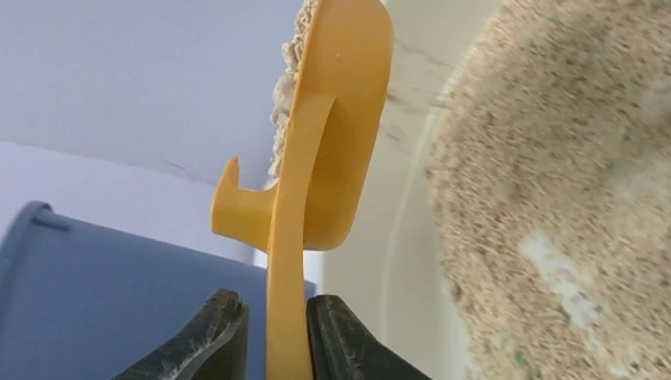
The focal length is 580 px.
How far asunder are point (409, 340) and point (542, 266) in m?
0.100

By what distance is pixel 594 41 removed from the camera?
0.270 m

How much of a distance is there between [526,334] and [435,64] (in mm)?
192

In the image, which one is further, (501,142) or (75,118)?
(75,118)

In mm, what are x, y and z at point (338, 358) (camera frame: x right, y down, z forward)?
(0, 28, 96)

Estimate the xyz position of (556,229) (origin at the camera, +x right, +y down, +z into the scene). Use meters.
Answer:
(0.099, 0.018, 0.269)

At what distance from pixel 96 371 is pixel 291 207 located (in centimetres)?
24.5

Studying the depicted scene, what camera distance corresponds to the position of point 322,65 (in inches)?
7.37

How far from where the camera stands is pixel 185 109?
34.34 inches

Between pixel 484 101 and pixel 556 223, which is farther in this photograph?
pixel 484 101

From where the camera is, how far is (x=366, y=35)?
0.653ft

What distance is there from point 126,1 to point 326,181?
0.605 meters

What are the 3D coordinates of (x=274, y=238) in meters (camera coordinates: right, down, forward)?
(-0.016, 0.013, 0.150)

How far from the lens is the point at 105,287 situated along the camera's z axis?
14.37 inches

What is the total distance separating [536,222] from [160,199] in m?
0.822

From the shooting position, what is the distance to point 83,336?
0.340 meters

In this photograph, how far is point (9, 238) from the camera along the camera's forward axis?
1.171 ft

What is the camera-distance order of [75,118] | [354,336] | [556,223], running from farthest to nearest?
[75,118] > [556,223] > [354,336]

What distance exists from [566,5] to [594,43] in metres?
0.033

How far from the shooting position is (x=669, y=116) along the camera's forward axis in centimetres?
22.5

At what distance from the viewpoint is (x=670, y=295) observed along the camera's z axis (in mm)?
209

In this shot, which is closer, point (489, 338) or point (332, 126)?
point (332, 126)

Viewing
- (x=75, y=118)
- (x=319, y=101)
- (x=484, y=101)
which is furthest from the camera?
(x=75, y=118)
